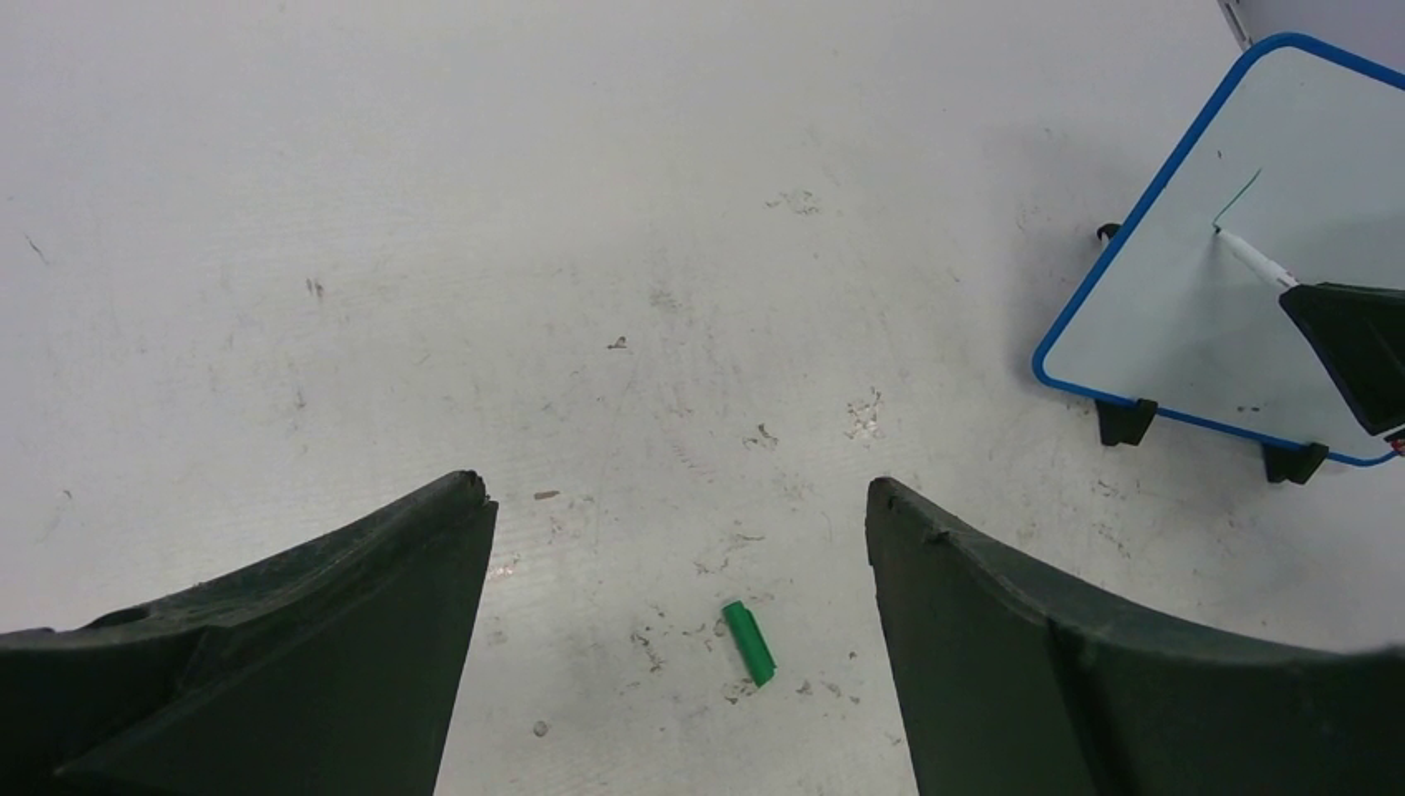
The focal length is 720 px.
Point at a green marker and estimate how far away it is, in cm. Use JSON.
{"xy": [739, 617], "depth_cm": 36.6}
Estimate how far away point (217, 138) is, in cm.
36.5
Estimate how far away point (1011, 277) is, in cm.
49.6
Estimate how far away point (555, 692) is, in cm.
33.9
